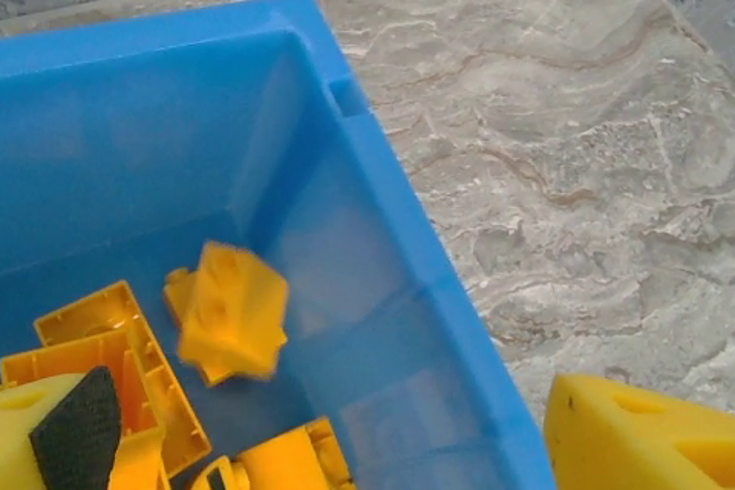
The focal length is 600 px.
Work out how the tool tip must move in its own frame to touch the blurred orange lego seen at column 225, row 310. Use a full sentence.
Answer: The hand-frame displacement from the fingertips to the blurred orange lego seen at column 225, row 310 is 3.4cm left, 5.6cm down and 9.7cm forward.
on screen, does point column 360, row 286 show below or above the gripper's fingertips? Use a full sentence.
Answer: Point column 360, row 286 appears above the gripper's fingertips in the image.
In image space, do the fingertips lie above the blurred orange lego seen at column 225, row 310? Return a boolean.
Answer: False.
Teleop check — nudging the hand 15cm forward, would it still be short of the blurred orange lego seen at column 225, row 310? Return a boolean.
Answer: False
